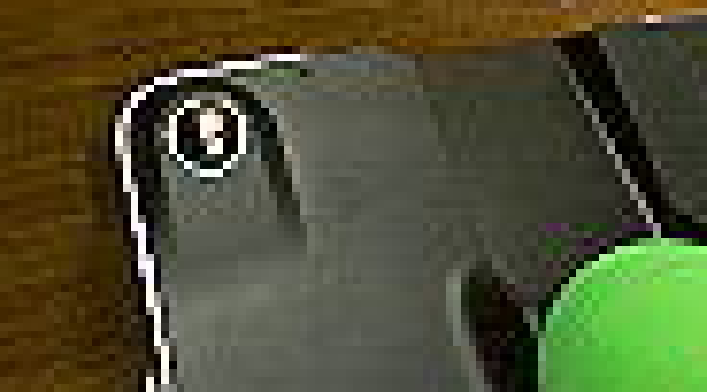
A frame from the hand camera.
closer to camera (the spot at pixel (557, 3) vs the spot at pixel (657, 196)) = the spot at pixel (657, 196)
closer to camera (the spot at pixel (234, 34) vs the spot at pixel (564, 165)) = the spot at pixel (564, 165)
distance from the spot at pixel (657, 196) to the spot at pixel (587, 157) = 7.0 cm
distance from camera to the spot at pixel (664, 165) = 59.0 cm
